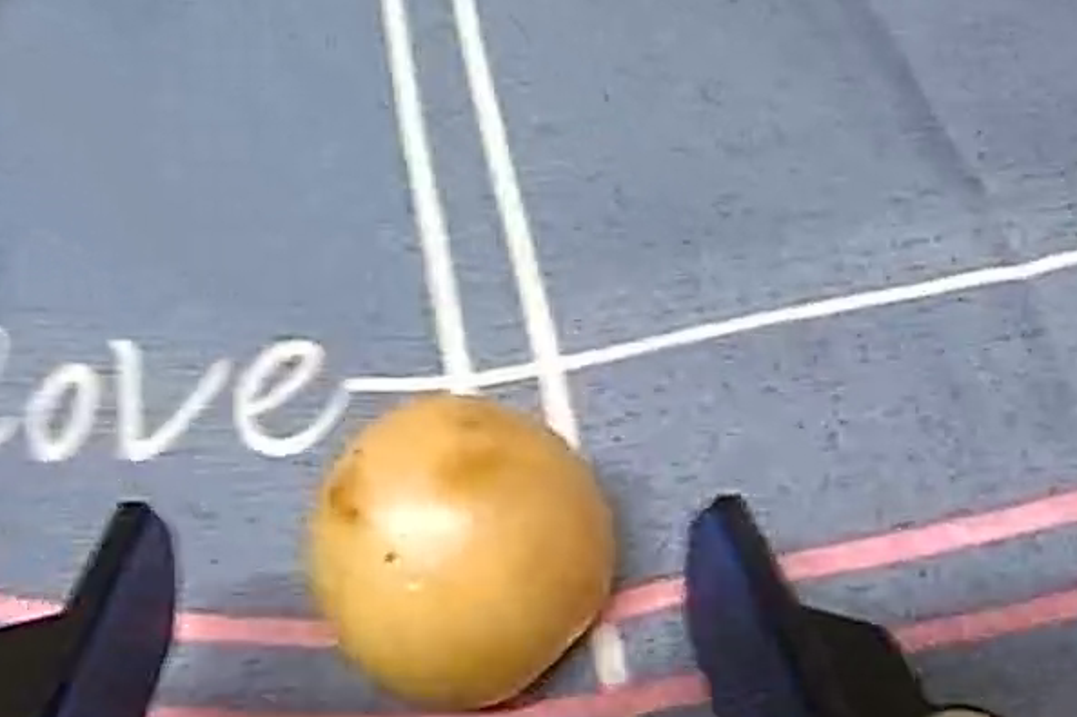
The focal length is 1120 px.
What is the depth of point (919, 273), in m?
0.158
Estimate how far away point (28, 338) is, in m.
0.177
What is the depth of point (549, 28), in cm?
20.4
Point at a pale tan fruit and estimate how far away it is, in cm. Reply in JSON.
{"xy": [458, 550], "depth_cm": 11.8}
